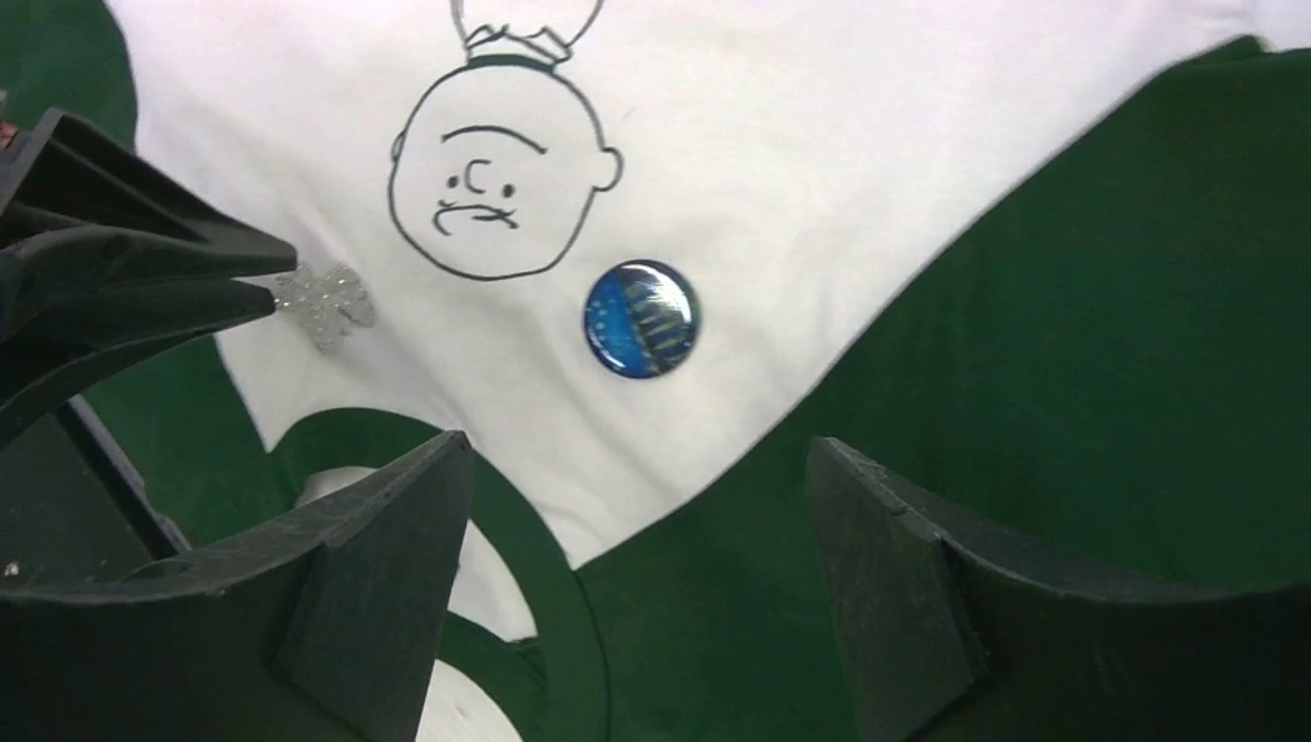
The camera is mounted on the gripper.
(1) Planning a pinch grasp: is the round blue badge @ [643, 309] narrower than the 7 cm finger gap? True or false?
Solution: true
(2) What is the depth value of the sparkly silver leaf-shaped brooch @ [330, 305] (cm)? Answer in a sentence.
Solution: The sparkly silver leaf-shaped brooch @ [330, 305] sits about 29.3 cm away.
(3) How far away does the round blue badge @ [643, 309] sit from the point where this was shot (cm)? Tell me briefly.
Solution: Depth: 24.6 cm.
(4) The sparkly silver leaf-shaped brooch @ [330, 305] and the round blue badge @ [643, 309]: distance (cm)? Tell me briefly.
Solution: Straight line: 14.6 cm.
